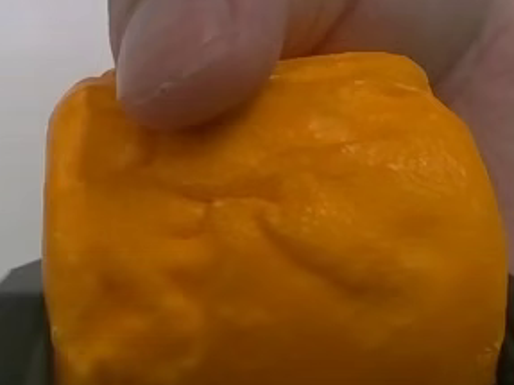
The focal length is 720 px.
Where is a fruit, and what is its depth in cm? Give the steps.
Position in the image: (276, 289)
Endpoints: (43, 281), (505, 293)
Apparent size = sqrt((505 - 43)^2 + (293 - 281)^2) = 462 px
Actual size ≈ 4.8 cm
Depth = focal length * actual size / apparent size = 720 * 4.8 / 462 = 7.5 cm
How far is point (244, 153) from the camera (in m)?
0.078
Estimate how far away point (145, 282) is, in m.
0.073
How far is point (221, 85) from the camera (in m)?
0.075
